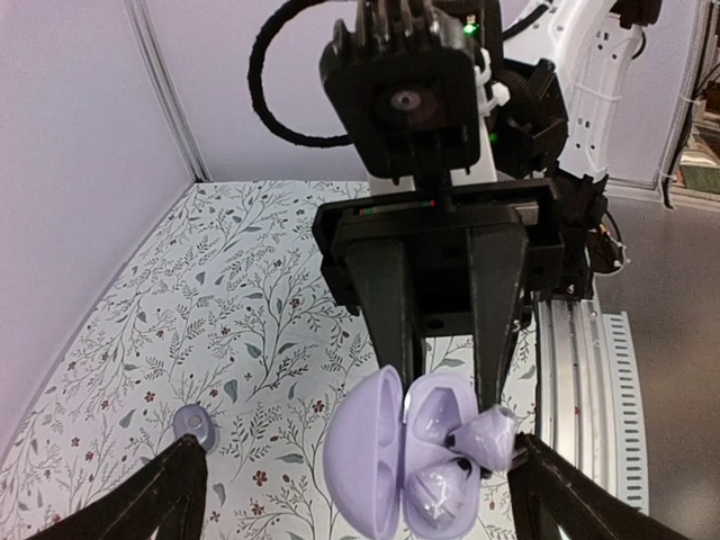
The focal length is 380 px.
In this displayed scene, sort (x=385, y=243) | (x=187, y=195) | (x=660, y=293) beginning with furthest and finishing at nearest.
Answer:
(x=187, y=195) → (x=660, y=293) → (x=385, y=243)

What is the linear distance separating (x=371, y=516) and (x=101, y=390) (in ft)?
1.789

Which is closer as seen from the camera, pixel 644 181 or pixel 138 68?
pixel 644 181

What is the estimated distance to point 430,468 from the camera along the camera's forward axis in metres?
0.086

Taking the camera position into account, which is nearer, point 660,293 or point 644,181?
point 660,293

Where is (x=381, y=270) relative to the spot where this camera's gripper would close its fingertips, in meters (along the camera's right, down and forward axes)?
(0.008, -0.050, 0.035)

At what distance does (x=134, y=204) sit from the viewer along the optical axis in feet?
2.269

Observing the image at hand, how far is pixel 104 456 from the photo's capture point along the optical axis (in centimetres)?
38.1

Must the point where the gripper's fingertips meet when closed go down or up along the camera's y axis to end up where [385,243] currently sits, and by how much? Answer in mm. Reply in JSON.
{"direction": "up", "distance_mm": 59}

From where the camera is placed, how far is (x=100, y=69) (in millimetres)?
548

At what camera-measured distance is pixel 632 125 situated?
0.534 m

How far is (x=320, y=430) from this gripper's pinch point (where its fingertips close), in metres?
0.325

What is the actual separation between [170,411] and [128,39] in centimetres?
70.0

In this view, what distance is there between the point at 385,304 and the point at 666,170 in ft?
2.426

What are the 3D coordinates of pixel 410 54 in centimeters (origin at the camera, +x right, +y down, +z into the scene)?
(1.1, -4.4, 7.1)

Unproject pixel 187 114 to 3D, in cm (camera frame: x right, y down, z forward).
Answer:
(-38.3, -34.1, 76.7)

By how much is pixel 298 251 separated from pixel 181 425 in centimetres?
31.9

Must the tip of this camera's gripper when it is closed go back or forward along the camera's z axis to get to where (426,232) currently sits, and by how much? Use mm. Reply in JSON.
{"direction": "forward", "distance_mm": 38}

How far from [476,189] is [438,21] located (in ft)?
0.267

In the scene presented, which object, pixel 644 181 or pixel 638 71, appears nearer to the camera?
pixel 638 71

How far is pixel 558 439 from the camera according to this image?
1.099 ft

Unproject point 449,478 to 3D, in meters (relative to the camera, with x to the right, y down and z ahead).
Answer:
(0.023, 0.052, 0.082)

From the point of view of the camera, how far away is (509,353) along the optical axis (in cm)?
11.1

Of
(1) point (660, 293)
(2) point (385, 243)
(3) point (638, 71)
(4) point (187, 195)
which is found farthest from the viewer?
(4) point (187, 195)

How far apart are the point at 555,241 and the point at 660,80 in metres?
0.618

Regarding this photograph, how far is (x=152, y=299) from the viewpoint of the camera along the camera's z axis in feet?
1.880

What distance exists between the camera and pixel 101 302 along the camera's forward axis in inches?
23.19
